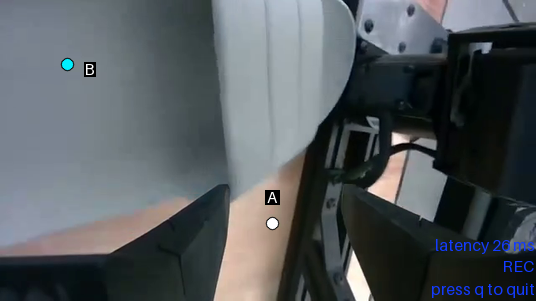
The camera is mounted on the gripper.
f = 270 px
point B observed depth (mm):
111
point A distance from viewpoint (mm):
204
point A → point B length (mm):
156
